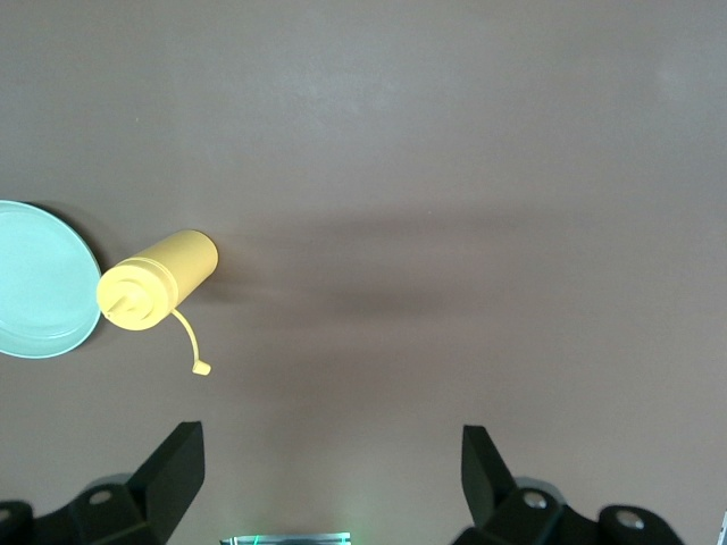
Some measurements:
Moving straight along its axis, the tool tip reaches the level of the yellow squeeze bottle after 0.215 m.
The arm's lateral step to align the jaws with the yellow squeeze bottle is 0.178 m to the left.
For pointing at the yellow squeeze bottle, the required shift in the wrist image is up.
